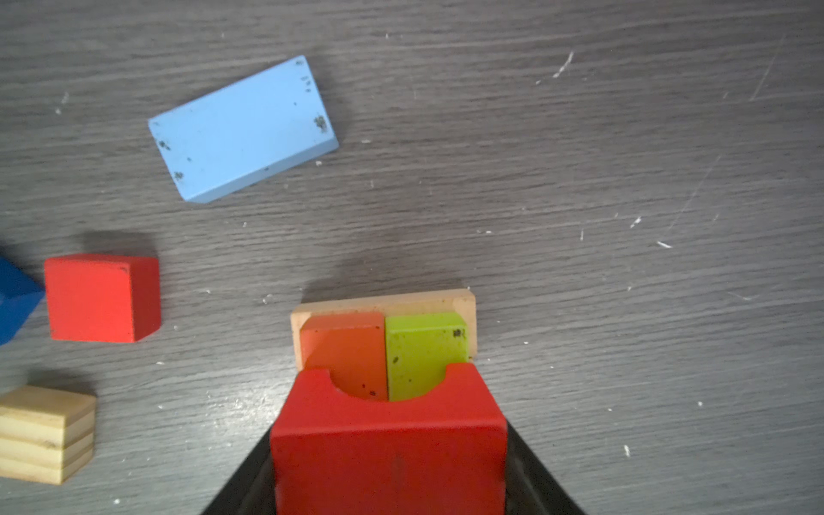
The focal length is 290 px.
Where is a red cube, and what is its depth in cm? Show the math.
Location: (101, 290)
Endpoints: (102, 255), (102, 341)
Size in pixels = 341 − 255 = 86 px
True size ≈ 3.2 cm
Depth = focal length × true size ÷ size in pixels = 290 × 3.2 ÷ 86 = 10.8 cm
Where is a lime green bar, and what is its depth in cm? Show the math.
Location: (425, 338)
Endpoints: (386, 358), (468, 354)
Size in pixels = √((468 − 386)² + (358 − 354)²) = 82 px
True size ≈ 2.7 cm
Depth = focal length × true size ÷ size in pixels = 290 × 2.7 ÷ 82 = 9.5 cm
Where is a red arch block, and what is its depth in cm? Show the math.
Location: (330, 469)
Endpoints: (270, 439), (506, 439)
Size in pixels = 506 − 270 = 236 px
True size ≈ 5.5 cm
Depth = focal length × true size ÷ size in pixels = 290 × 5.5 ÷ 236 = 6.8 cm
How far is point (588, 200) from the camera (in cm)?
12.6
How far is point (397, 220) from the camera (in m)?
0.124
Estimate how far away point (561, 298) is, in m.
0.132
